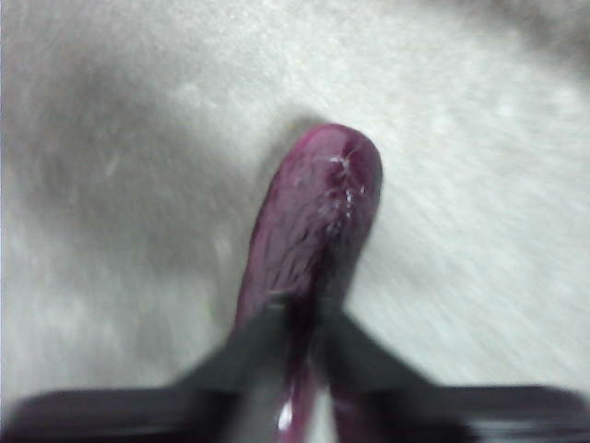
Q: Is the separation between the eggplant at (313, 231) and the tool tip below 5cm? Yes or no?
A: yes
